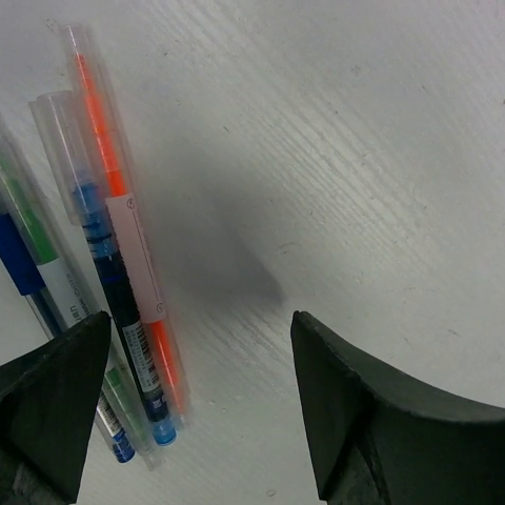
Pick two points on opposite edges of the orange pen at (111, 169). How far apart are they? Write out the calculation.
Actual size ≈ 15.7 cm
Edge pixels: (71, 25), (184, 425)
Size in the image = √((184 - 71)² + (425 - 25)²) = 416 px
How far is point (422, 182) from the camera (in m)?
0.15
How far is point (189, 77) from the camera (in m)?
0.14
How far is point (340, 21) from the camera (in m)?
0.13
